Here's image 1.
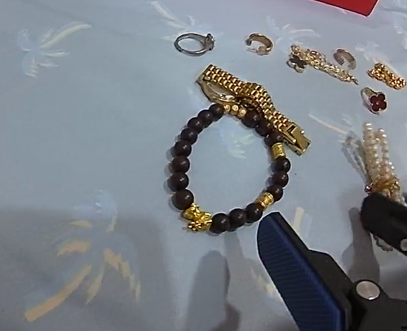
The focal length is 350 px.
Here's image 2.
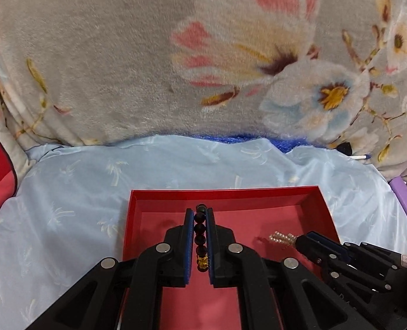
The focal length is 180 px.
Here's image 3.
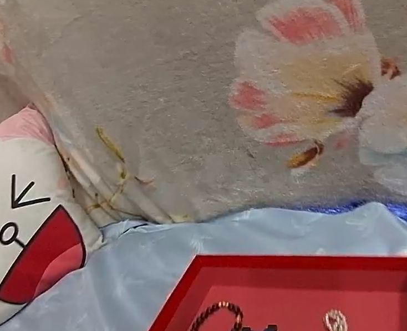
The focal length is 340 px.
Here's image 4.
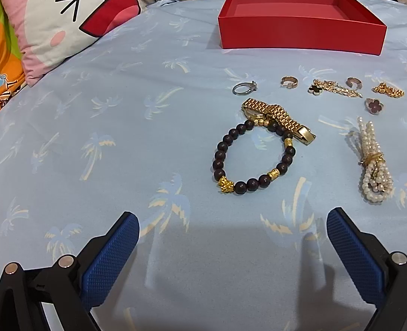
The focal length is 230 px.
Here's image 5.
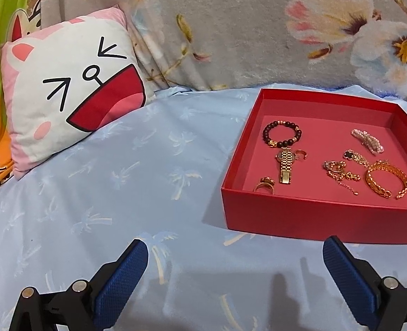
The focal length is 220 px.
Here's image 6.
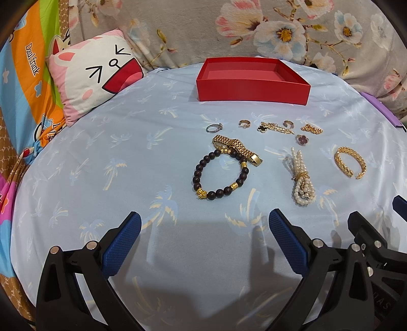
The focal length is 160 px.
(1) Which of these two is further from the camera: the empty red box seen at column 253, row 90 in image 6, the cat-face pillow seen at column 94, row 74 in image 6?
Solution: The cat-face pillow
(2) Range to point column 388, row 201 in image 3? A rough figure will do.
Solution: 0.39m
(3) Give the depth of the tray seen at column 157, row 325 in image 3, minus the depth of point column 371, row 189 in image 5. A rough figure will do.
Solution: 0.12m
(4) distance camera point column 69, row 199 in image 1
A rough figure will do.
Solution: 0.13m
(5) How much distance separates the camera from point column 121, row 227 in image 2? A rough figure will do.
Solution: 0.20m
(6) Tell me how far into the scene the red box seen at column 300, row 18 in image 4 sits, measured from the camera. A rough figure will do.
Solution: 0.23m
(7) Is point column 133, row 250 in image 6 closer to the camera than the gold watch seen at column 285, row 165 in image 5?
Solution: Yes
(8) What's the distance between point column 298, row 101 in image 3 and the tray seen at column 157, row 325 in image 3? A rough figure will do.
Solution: 0.28m
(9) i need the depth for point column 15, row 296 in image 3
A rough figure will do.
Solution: 0.48m
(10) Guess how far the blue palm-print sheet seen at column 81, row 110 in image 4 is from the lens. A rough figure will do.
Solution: 0.26m
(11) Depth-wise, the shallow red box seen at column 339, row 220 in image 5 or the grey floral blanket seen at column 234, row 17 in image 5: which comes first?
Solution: The shallow red box
